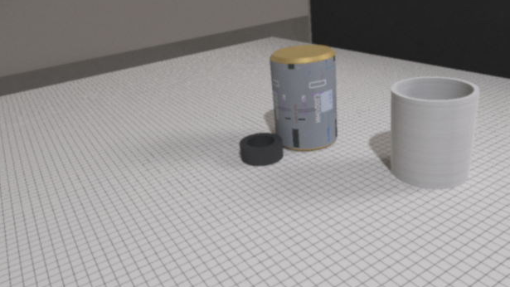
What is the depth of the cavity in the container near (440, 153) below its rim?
3.3 inches
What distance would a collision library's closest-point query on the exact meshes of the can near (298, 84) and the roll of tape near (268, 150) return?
0.2 inches
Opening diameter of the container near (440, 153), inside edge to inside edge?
2.6 inches
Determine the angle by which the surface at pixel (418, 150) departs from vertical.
1 deg
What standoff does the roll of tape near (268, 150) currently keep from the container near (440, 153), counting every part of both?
4.6 inches
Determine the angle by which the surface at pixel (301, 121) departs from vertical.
0 deg
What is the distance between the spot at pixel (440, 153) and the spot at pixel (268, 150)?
6.7 inches
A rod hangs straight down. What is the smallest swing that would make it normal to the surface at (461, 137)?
89 deg
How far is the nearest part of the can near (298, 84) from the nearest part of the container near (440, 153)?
2.9 inches
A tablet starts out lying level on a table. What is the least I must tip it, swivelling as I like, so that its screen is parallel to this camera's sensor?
65 deg
